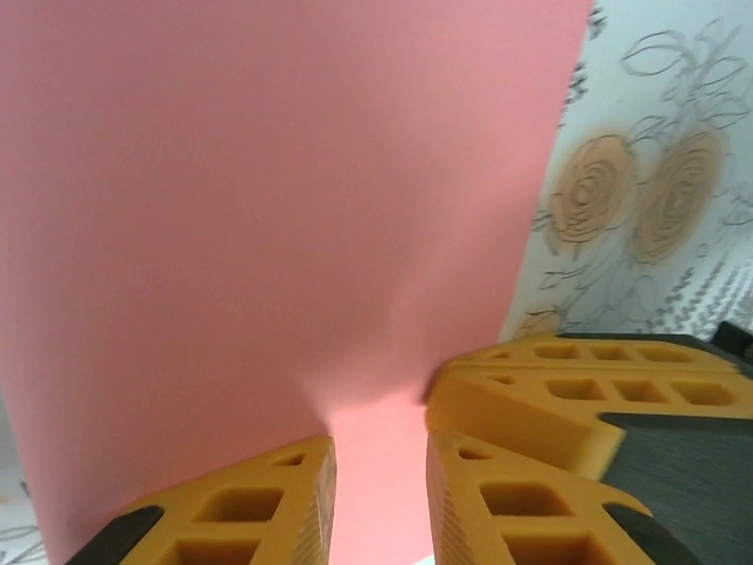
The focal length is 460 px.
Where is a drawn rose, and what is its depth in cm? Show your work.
Pixel: (680, 188)
Edges: (644, 261), (708, 133)
Size in the image = sqrt((708 - 644)**2 + (261 - 133)**2) = 143 px
True size ~ 3.8 cm
Distance from the camera = focal length * true size / size in the image = 460 * 3.8 / 143 = 12.2 cm
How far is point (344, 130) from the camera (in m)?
0.068
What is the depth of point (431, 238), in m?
0.088
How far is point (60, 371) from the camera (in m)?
0.061
